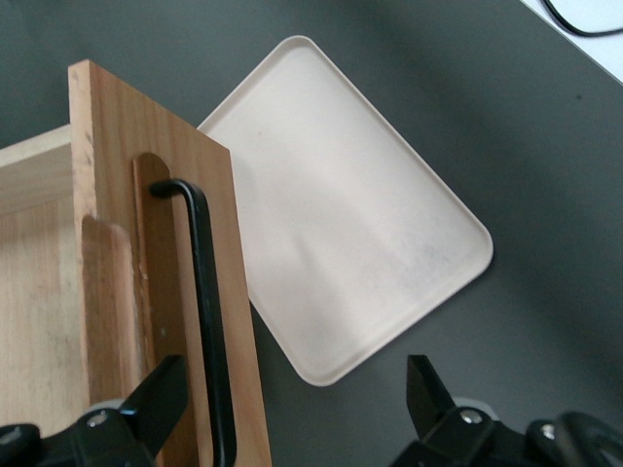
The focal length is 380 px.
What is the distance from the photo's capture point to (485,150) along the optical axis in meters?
0.406

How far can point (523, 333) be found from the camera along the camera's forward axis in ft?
1.243

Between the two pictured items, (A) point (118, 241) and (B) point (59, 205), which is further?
(B) point (59, 205)

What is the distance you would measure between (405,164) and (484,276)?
0.151 m

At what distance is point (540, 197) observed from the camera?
384mm

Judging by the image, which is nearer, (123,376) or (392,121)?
(123,376)

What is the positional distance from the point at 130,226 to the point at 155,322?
0.045 metres

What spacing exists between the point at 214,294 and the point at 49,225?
0.201 meters

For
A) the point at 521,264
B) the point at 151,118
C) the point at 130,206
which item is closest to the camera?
the point at 130,206

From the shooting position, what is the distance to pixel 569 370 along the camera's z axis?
36.3cm

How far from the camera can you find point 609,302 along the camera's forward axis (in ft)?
1.171

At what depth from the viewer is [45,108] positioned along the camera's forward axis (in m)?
0.649

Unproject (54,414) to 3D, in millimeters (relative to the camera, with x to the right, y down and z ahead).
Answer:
(-185, 129, 264)

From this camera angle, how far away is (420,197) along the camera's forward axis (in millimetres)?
425

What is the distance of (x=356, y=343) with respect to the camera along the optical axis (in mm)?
434

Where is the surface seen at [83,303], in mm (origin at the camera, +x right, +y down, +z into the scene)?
(-91, 27, 146)

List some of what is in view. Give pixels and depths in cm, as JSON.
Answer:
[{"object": "handle", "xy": [206, 321], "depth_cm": 17.0}]

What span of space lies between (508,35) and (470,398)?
39.4 cm
